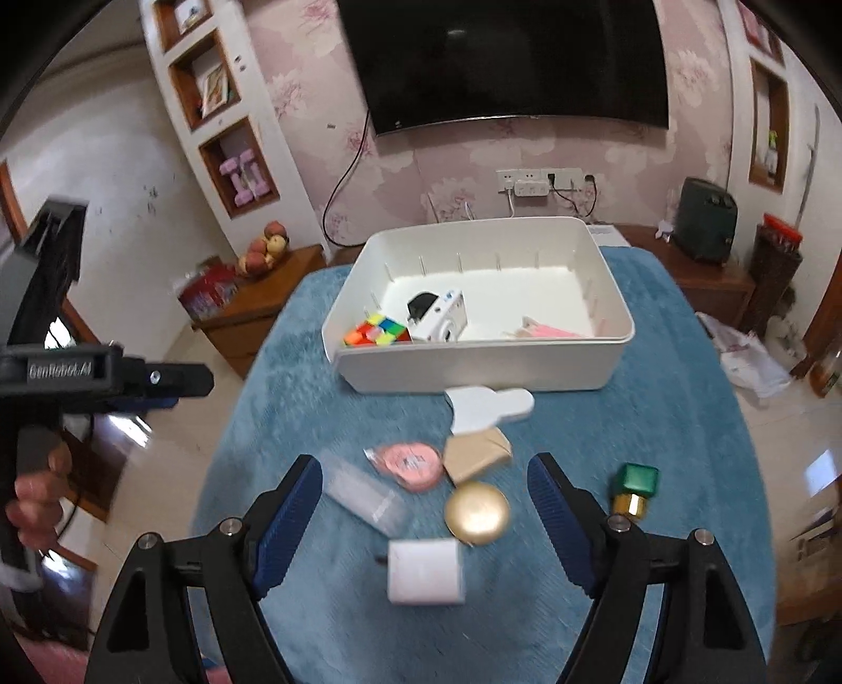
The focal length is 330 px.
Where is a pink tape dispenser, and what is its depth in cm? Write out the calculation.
Position in the image: (408, 463)
Edges: (403, 443), (405, 489)
Span in the image = √((405 − 403)² + (489 − 443)²) = 46 px
Actual span ≈ 4.2 cm
Distance from the camera = focal length × actual span ÷ span in the image = 330 × 4.2 ÷ 46 = 30.1 cm
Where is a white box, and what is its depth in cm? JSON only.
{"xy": [445, 318], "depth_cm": 35.3}
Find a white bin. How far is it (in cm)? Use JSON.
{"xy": [484, 368], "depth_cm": 29.9}
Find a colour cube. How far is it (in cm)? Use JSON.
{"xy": [377, 328], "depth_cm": 35.2}
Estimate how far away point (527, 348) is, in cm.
26.8
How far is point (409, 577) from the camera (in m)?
0.20
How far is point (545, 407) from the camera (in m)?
0.31
